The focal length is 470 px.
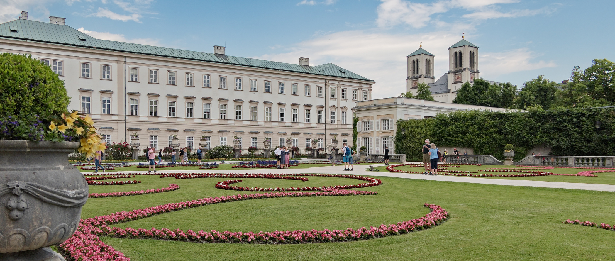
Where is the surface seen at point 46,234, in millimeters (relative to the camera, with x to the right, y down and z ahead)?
(-2354, 941, 4162)

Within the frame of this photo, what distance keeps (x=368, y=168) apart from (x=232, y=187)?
15.0 metres

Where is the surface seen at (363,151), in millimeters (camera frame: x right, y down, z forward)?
(5457, 2058, 46422)

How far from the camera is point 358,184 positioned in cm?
1499

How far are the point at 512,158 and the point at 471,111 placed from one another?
8.38 metres

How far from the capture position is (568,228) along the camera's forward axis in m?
7.21

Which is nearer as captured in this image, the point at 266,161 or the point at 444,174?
the point at 444,174

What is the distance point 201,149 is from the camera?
42.1 metres

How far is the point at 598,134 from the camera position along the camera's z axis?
34.2 meters

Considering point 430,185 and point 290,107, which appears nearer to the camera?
point 430,185

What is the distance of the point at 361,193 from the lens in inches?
486

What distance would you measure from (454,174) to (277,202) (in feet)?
43.6

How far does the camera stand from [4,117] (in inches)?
164

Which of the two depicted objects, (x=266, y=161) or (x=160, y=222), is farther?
(x=266, y=161)

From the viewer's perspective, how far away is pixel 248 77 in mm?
59600

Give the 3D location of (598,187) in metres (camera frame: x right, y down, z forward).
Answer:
(8.52, 1.67, 14.06)

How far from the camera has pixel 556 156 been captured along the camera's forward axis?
32.9 m

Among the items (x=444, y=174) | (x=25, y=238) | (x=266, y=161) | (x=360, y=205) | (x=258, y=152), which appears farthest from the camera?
(x=258, y=152)

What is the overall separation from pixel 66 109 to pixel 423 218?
18.2 ft

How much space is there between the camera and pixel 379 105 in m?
53.9

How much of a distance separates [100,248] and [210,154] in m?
39.3

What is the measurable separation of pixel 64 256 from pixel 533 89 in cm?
6898

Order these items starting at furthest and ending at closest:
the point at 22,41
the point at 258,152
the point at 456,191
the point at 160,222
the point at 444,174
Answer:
the point at 258,152 > the point at 22,41 > the point at 444,174 > the point at 456,191 > the point at 160,222
